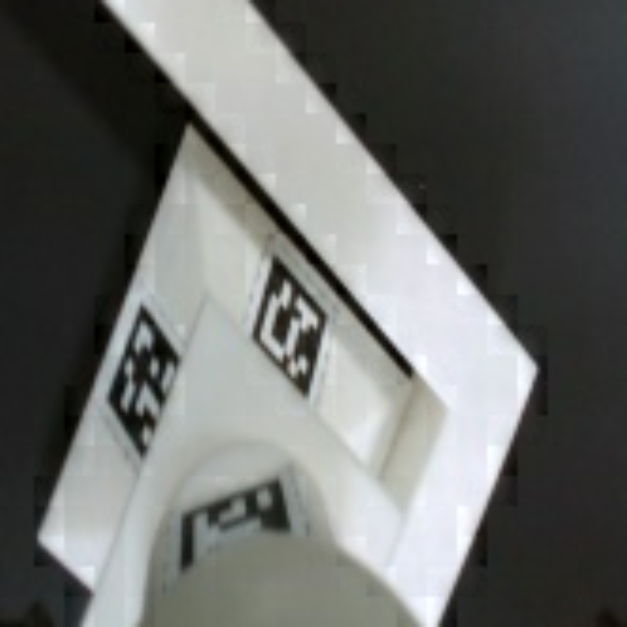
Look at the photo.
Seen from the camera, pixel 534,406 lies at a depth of 21.2 centimetres.
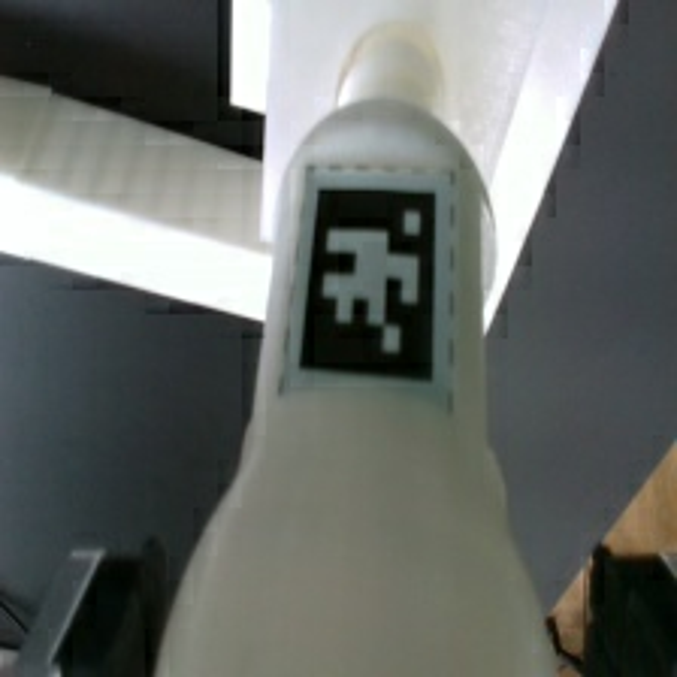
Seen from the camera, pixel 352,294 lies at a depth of 7.5 centimetres.
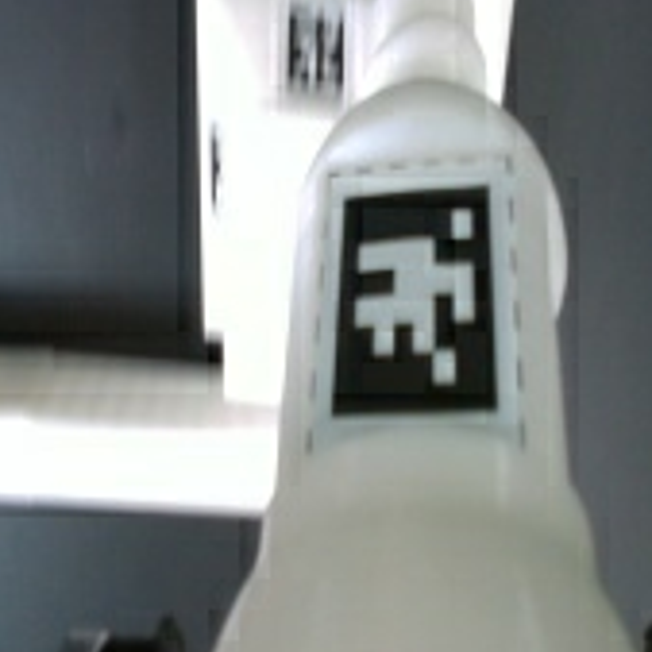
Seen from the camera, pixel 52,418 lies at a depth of 23.8 centimetres.
